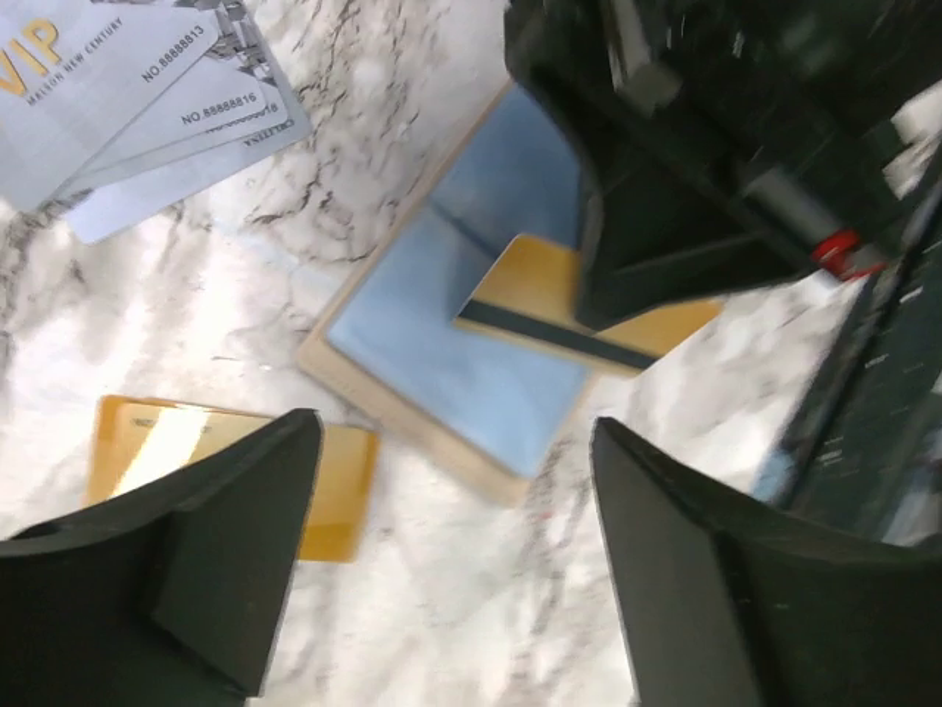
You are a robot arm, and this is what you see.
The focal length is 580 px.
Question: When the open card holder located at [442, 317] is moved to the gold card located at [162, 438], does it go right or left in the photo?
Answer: Left.

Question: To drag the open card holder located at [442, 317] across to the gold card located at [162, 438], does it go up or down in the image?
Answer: Down.

